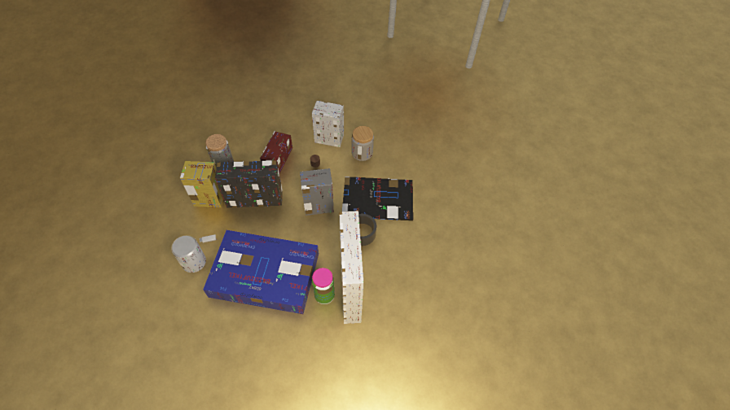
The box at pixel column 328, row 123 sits 1.6 meters from the camera.
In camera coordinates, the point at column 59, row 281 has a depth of 1.4 meters.
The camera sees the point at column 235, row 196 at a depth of 1.5 meters.
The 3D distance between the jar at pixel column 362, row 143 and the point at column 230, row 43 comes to 0.9 meters.
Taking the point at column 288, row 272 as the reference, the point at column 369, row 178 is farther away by 0.3 meters.
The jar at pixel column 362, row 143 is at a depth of 1.6 meters.
